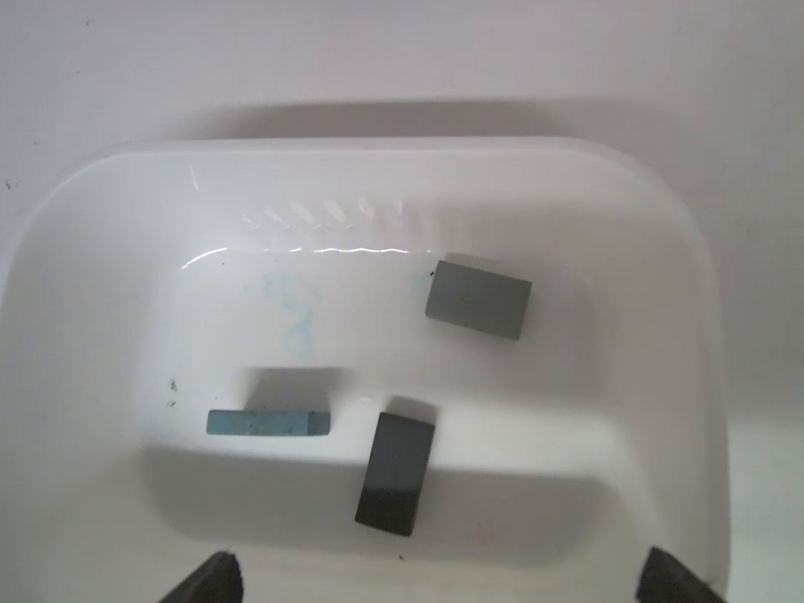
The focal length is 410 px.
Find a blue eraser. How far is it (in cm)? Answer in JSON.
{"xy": [266, 422], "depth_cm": 17.0}
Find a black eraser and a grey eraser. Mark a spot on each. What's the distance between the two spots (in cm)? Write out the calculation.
Black eraser: pixel (395, 473), depth ≈ 17.6 cm
Grey eraser: pixel (478, 299), depth ≈ 18.9 cm
Gap in the image plane ≈ 7.9 cm
Depth gap = 18.9 - 17.6 = 1.3 cm
Straight-line distance = √(gap in the image plane² + depth gap²) = √(7.9² + 1.3²) = 8.0 cm
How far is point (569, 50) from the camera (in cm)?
21.6
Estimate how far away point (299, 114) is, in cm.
22.5
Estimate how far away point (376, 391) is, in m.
0.194
